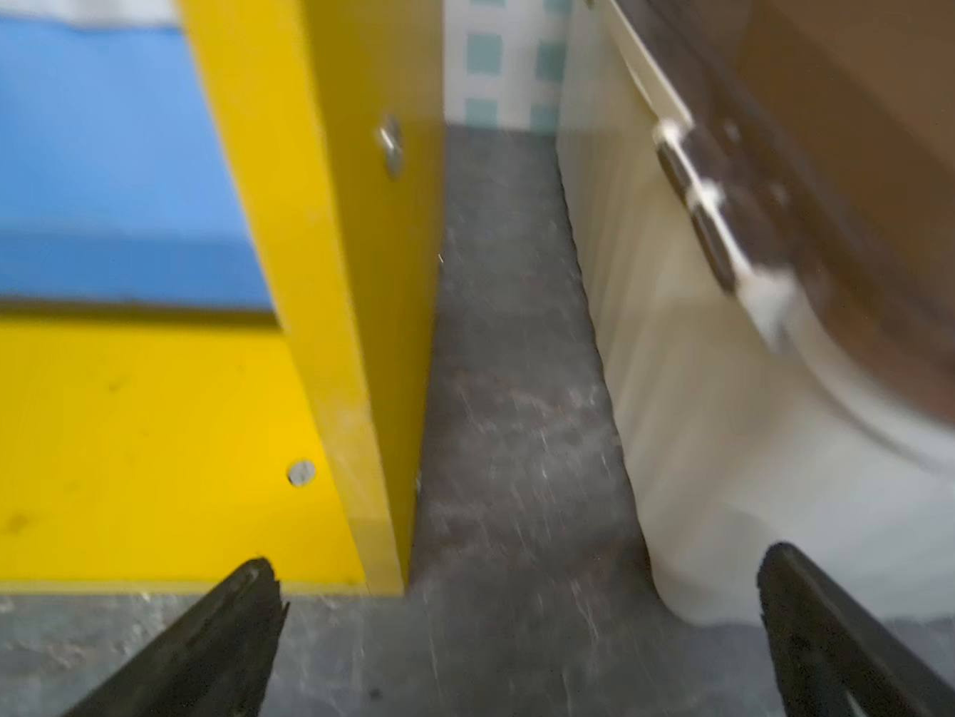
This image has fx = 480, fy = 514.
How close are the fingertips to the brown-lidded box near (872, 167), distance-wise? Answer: ~0.095 meters
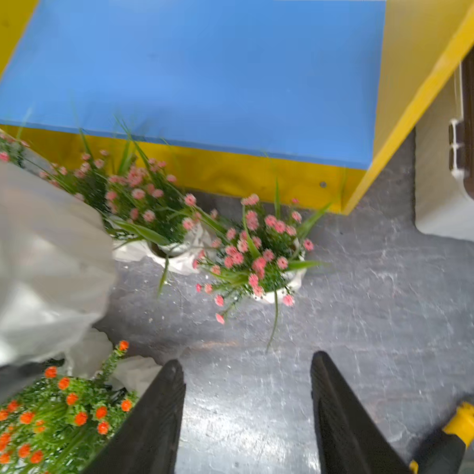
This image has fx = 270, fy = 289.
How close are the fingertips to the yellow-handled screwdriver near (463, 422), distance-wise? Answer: ~0.349 meters
